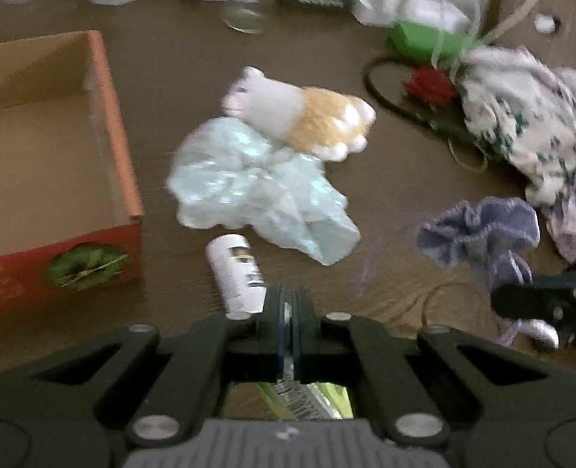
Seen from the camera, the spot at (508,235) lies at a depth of 19.4 centimeters.
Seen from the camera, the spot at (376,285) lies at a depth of 34.9 centimeters.
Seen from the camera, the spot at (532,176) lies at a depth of 45.1 centimeters.
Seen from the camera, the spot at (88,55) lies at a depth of 37.0 centimeters.
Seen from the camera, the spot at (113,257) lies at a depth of 26.9 centimeters.
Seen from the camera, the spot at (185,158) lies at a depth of 32.6 centimeters.
